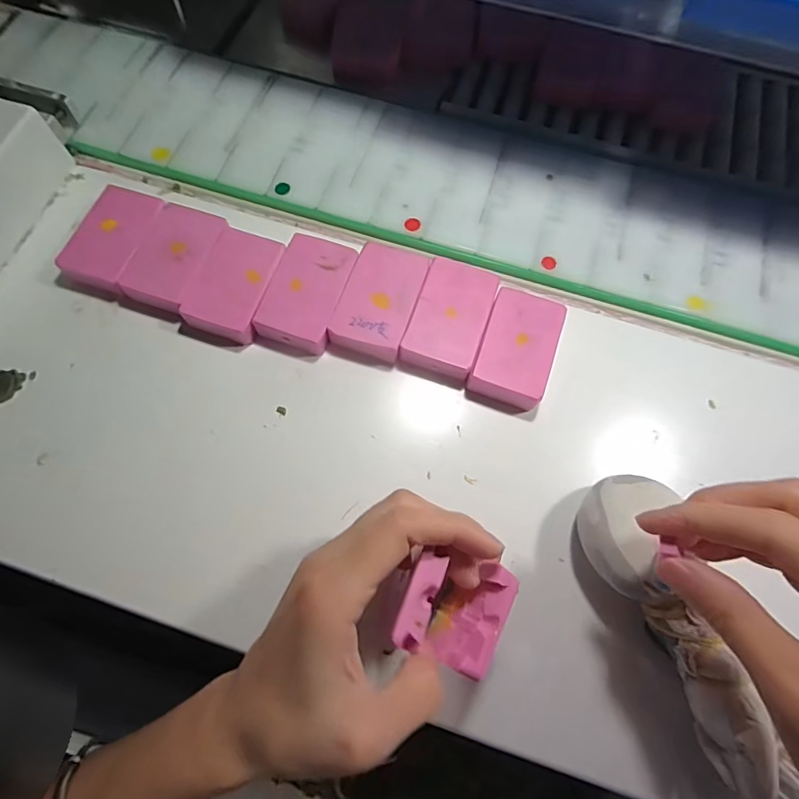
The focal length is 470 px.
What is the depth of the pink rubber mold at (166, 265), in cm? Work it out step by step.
Opposite edges: (197, 209), (143, 304)
True size ≈ 7.0 cm
Size in the image = √((197 − 143)² + (304 − 209)²) = 109 px
Distance from the camera = focal length × true size / size in the image = 470 × 7.0 / 109 = 30.2 cm
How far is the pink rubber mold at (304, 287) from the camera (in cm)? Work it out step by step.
Opposite edges: (324, 239), (286, 345)
True size ≈ 7.2 cm
Size in the image = √((324 − 286)² + (345 − 239)²) = 113 px
Distance from the camera = focal length × true size / size in the image = 470 × 7.2 / 113 = 29.9 cm
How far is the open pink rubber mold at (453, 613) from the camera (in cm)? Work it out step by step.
Opposite edges: (499, 563), (458, 673)
True size ≈ 4.9 cm
Size in the image = √((499 − 458)² + (673 − 563)²) = 117 px
Distance from the camera = focal length × true size / size in the image = 470 × 4.9 / 117 = 19.7 cm
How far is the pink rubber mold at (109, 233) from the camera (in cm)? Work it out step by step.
Opposite edges: (131, 190), (84, 286)
True size ≈ 7.0 cm
Size in the image = √((131 − 84)² + (286 − 190)²) = 107 px
Distance from the camera = focal length × true size / size in the image = 470 × 7.0 / 107 = 30.7 cm
